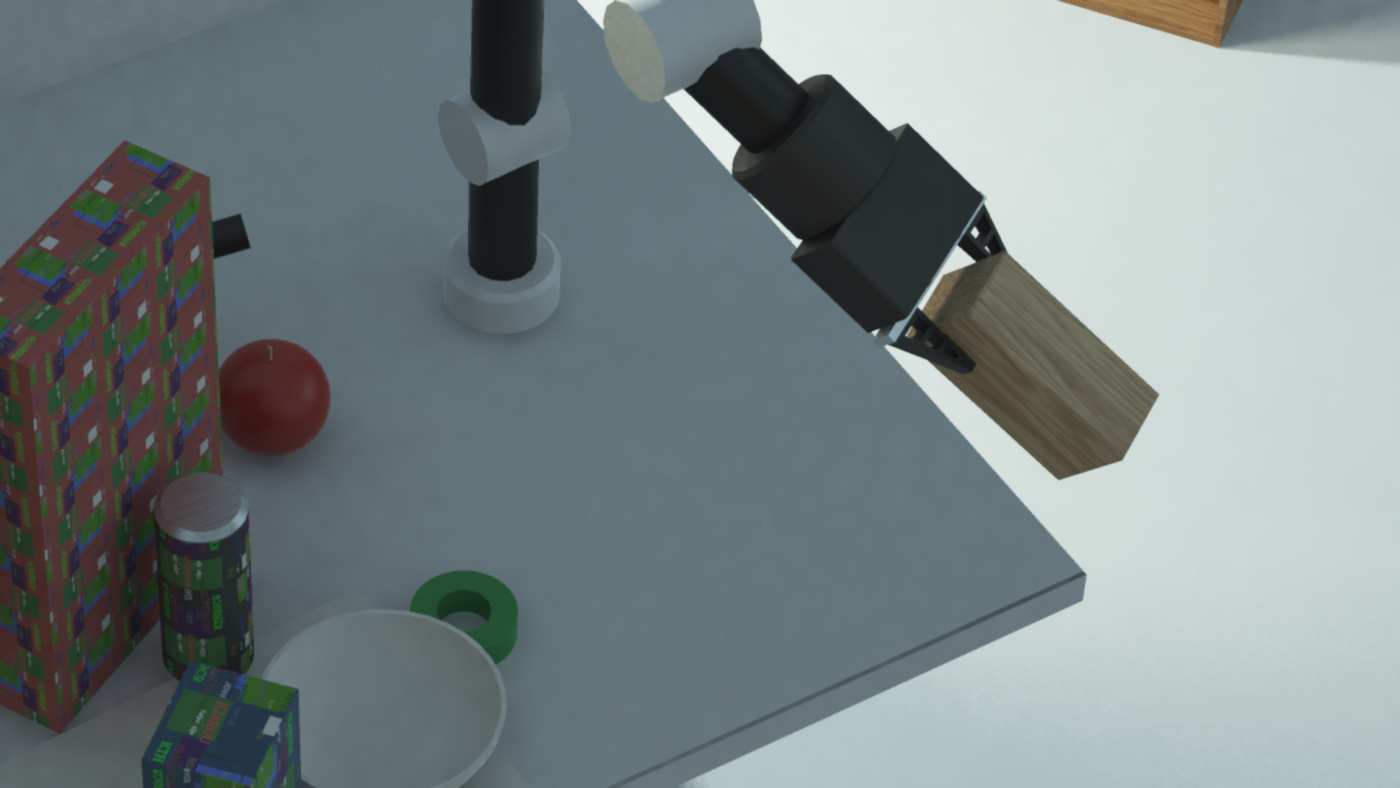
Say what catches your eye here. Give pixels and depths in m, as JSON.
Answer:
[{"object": "block", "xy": [1038, 368], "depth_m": 2.453}, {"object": "box", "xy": [99, 420], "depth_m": 2.610}]

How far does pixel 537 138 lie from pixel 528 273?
0.119 metres

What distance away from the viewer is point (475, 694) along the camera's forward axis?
8.963ft

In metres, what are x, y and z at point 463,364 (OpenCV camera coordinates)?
(-0.146, -0.018, 2.946)

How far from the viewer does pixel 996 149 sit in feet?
13.386

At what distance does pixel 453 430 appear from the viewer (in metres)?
2.907

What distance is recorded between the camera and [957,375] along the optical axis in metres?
2.486

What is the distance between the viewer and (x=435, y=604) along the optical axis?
109.57 inches

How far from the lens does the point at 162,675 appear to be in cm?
276.2

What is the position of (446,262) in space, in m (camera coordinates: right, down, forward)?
(-0.157, -0.082, 2.961)

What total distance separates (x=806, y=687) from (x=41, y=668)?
1.450 feet

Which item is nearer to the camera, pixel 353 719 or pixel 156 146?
pixel 353 719

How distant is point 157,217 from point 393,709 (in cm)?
33.8

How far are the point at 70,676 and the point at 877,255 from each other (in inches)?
22.66

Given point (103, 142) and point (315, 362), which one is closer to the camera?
point (315, 362)

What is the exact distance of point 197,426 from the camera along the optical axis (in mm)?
2728

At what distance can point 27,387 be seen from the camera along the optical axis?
252.1 centimetres

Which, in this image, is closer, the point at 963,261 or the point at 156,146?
the point at 156,146
